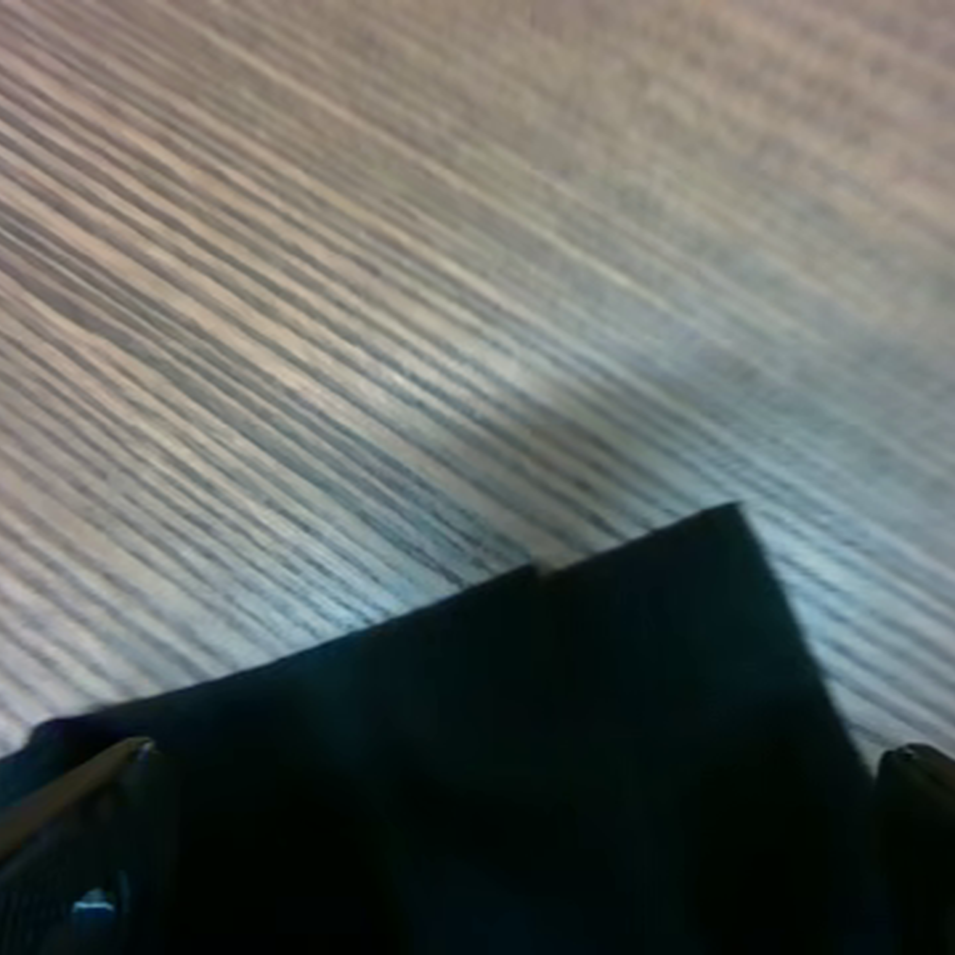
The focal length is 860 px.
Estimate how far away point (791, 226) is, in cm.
14.5
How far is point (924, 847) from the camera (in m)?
0.084
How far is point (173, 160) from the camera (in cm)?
15.0
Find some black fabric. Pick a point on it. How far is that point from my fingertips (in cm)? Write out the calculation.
Where the fingertips would meet: at (521, 789), depth ≈ 9.5 cm
Black fabric: at (545, 770), depth ≈ 13.3 cm
Ahead = object depth - fingertip depth = 13.3 - 9.5 = 3.8 cm
Right of the fingertips ≈ 0.4 cm
Down from the fingertips ≈ 1.1 cm
Distance = sqrt(ahead^2 + right^2 + down^2) = sqrt(3.8^2 + 0.4^2 + 1.1^2) = 4.0 cm
